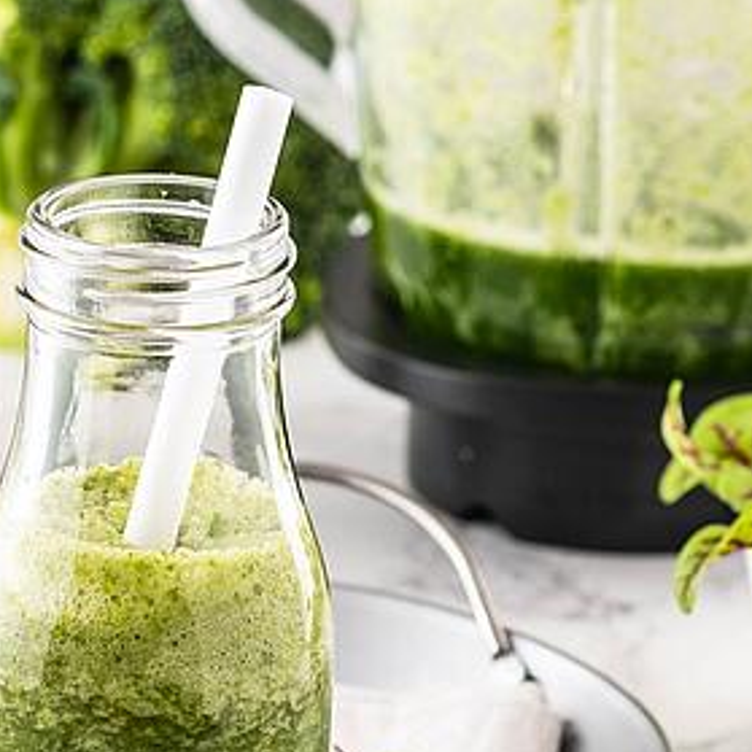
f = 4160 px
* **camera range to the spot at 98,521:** 73.7 cm
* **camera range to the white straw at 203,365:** 72.2 cm
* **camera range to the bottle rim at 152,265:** 72.2 cm
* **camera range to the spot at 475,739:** 87.1 cm
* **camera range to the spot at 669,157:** 97.7 cm
